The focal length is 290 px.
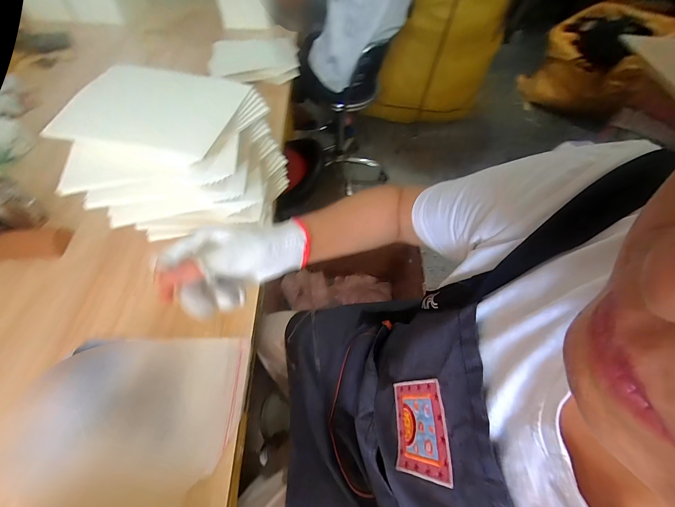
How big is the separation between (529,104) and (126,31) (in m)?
2.33

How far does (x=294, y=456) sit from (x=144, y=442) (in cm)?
25.3

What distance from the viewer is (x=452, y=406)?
24.6 centimetres

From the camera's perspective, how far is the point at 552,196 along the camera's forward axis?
0.20 meters

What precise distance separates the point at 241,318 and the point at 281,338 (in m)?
0.13

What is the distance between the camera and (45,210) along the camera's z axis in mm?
616

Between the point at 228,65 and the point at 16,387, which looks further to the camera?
the point at 228,65

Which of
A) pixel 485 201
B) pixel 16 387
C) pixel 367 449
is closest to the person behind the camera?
pixel 485 201

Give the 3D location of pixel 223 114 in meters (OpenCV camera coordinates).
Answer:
(-0.203, -0.248, 0.507)

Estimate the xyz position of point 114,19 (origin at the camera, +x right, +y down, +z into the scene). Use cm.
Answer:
(-81.5, -85.5, 104.2)

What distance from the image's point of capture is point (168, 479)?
1.350 feet

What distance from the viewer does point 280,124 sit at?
1049 mm

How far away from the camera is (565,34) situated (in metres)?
1.69

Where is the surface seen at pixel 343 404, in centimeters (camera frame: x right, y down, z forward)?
(1.1, 28.1, 53.1)

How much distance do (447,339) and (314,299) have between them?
3.708 ft

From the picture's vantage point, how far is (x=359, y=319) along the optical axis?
0.60 m

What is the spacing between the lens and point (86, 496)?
388 millimetres

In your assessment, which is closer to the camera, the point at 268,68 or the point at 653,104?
the point at 268,68

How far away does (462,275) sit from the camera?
27.4cm

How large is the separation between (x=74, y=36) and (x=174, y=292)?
4.647 ft

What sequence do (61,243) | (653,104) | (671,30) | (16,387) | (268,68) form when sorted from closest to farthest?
1. (16,387)
2. (61,243)
3. (268,68)
4. (653,104)
5. (671,30)

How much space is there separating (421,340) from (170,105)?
0.54m
